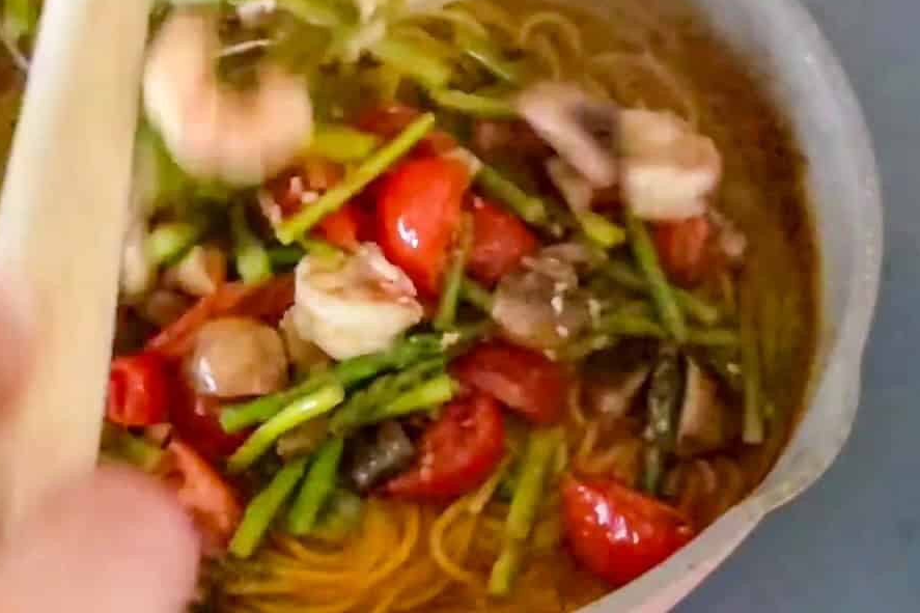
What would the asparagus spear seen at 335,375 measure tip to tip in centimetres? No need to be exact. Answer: approximately 6 centimetres
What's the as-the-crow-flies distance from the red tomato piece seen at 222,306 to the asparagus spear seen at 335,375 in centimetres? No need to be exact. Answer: approximately 4 centimetres
